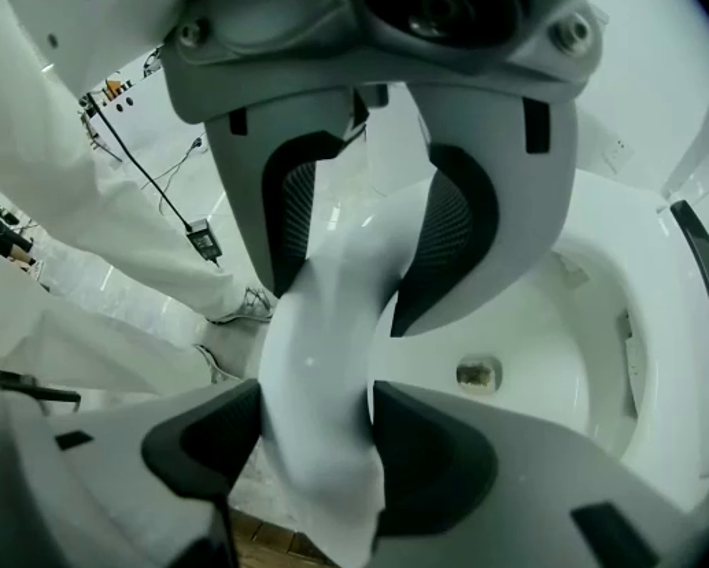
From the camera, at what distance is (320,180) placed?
744 mm

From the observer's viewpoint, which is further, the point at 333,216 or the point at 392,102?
the point at 333,216

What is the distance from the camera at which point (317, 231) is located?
64.6cm

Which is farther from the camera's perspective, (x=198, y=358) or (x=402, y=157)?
(x=402, y=157)

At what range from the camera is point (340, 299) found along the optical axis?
3.46 inches

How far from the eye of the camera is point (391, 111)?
427 millimetres

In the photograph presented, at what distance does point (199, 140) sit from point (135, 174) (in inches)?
22.91

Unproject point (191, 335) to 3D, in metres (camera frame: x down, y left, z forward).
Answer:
(0.166, 0.498, 0.511)

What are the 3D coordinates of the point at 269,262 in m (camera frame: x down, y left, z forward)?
(-0.008, 0.032, 0.074)

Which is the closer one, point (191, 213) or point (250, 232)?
point (250, 232)

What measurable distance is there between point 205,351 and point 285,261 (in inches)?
22.97

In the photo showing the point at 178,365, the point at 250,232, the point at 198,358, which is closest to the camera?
the point at 250,232

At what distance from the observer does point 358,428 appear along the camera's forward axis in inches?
3.14

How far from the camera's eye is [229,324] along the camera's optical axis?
535 millimetres

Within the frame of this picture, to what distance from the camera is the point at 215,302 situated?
383 millimetres

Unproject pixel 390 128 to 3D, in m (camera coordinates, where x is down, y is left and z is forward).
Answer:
(-0.406, -0.107, 0.474)

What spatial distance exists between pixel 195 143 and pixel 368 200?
121.1cm

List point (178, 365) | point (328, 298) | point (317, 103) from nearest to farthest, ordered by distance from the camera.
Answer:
1. point (317, 103)
2. point (328, 298)
3. point (178, 365)

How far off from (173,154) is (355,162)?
1285 mm

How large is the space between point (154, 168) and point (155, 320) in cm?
121.6

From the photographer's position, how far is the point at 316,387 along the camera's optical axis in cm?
7.6

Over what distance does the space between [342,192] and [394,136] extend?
0.279 meters

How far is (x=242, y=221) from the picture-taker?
0.204ft
